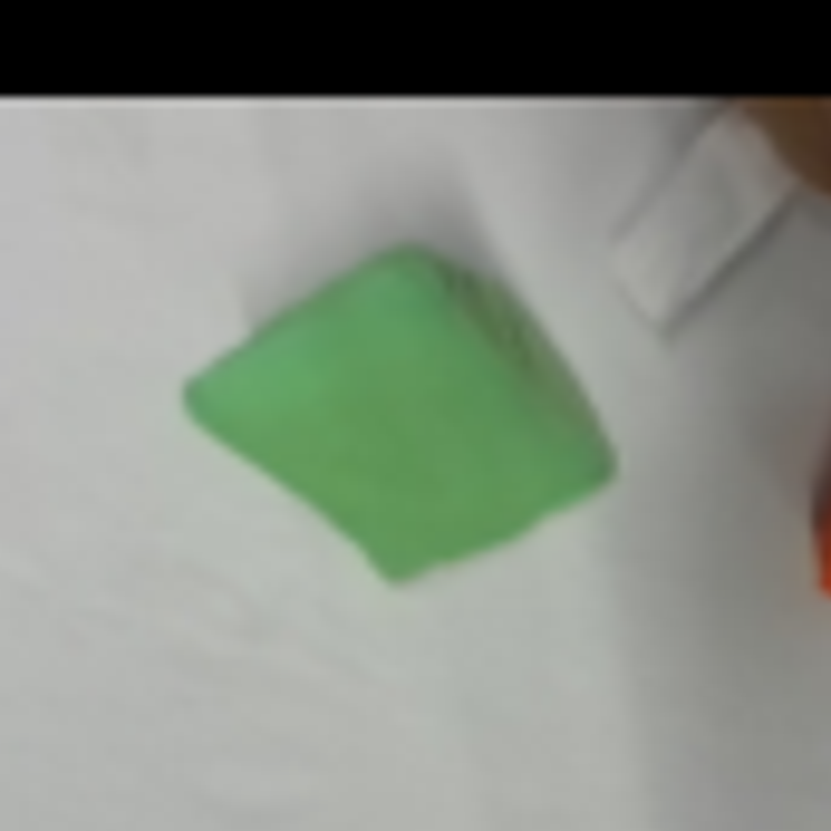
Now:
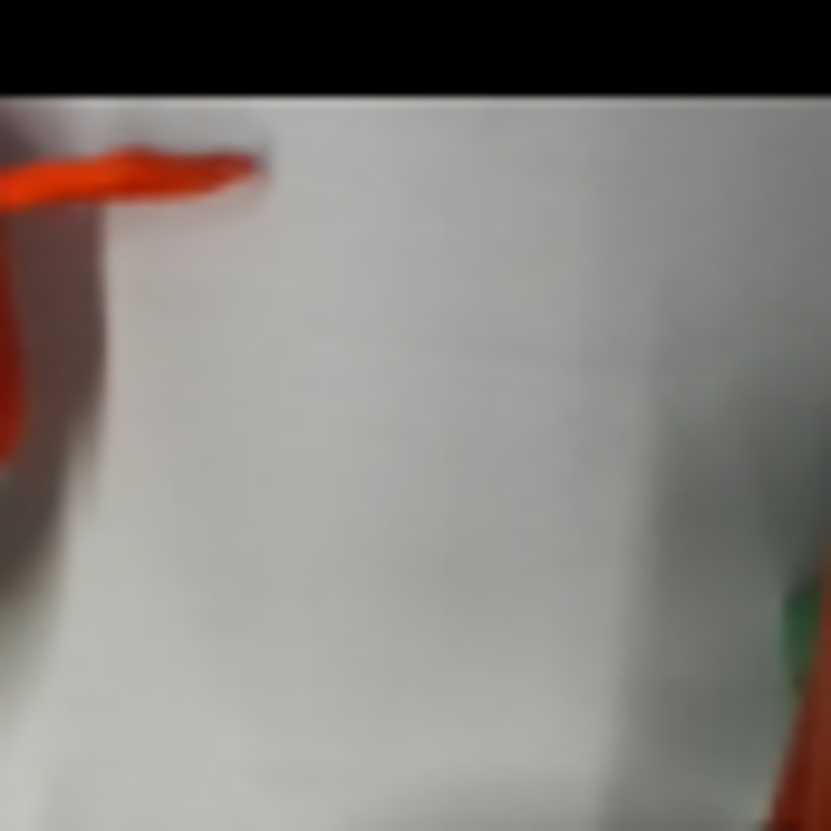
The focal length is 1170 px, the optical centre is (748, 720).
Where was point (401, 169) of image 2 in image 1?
out of view
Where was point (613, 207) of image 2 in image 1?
out of view
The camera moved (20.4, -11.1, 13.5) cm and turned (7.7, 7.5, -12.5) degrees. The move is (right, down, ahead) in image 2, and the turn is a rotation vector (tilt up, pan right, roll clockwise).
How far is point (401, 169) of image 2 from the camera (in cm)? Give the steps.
Match in image 1: out of view, so can't triangulate
Estimated depth: about 19.6 cm
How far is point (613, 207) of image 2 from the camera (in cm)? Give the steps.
Match in image 1: out of view, so can't triangulate
Estimated depth: about 19.8 cm
